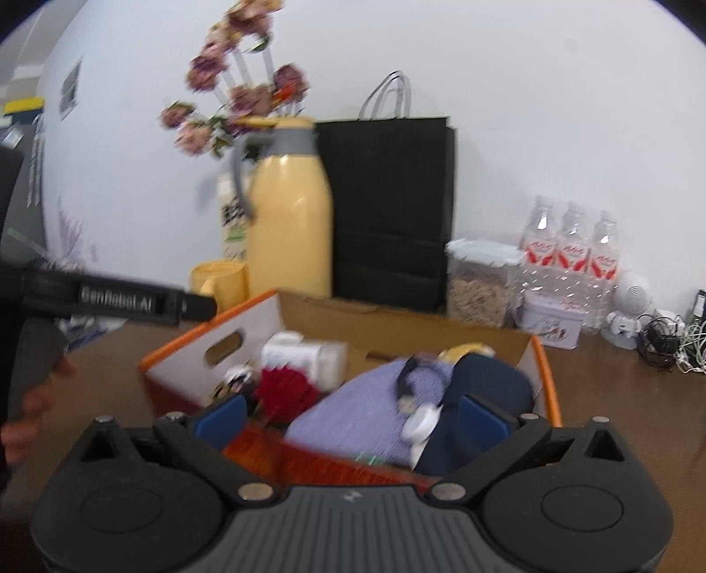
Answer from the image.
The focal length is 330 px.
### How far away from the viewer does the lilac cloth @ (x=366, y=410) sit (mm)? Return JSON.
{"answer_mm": 227}

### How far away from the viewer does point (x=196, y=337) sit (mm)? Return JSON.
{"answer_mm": 302}

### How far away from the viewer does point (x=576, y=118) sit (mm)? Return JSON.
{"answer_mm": 406}

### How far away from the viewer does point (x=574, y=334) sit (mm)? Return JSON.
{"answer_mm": 433}

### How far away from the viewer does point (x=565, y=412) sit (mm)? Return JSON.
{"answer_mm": 305}

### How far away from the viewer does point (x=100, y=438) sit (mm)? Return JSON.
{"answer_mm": 66}

